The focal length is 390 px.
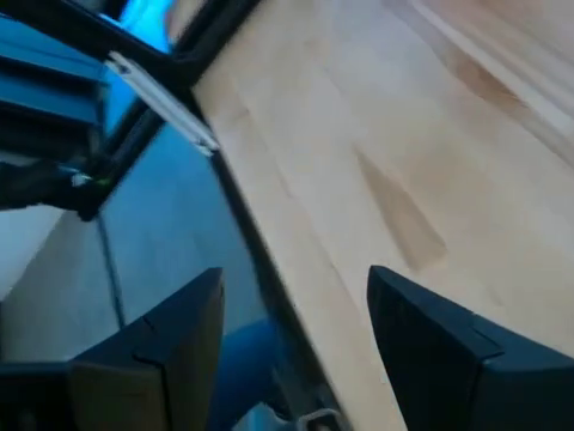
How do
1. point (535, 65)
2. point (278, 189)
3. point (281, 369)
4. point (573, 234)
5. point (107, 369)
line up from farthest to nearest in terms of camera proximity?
point (278, 189) → point (281, 369) → point (535, 65) → point (573, 234) → point (107, 369)

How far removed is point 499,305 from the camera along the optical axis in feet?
0.820

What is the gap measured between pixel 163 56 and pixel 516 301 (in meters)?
0.438

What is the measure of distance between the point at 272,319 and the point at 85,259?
7.342ft

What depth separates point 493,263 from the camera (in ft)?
0.842

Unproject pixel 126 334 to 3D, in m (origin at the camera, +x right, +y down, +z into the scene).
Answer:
(-0.028, 0.021, 0.067)

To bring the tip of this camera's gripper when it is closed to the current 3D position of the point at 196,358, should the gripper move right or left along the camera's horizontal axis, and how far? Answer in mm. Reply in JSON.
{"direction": "left", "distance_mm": 22}

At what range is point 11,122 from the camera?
2.237 meters

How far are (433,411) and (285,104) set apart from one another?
0.357 m

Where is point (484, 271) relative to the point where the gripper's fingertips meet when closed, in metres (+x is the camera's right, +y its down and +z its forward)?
(0.124, 0.017, 0.149)

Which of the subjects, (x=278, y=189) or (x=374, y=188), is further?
(x=278, y=189)

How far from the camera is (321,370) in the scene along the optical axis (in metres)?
0.315

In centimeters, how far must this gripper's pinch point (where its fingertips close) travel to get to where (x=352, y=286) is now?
21.3

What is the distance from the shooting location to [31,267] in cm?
275.9

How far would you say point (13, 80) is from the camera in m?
2.331

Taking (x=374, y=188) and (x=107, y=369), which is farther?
(x=374, y=188)

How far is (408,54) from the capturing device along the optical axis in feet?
1.057

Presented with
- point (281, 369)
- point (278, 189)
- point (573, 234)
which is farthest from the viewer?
point (278, 189)

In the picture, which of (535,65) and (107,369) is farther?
(535,65)

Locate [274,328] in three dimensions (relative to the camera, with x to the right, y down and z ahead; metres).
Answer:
(-0.012, 0.099, 0.340)

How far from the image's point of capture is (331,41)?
1.232 ft

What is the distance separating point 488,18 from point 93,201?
54.9cm

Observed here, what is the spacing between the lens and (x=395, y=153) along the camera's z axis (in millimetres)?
313

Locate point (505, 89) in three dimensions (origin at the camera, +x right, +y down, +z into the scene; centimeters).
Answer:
(14.8, -8.6, 27.2)

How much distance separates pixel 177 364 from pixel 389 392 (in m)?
0.254

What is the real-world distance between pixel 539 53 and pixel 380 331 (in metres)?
0.257

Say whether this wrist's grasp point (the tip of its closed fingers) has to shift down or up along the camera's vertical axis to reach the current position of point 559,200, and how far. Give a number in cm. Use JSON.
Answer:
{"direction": "up", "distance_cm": 2.8}
